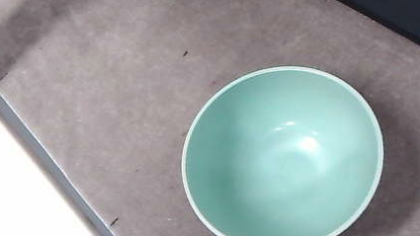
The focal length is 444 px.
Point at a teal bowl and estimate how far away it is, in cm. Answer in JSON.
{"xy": [284, 158], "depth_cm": 31.9}
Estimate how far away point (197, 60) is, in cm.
38.3
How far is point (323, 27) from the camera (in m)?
0.347
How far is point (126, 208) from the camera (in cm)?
36.2
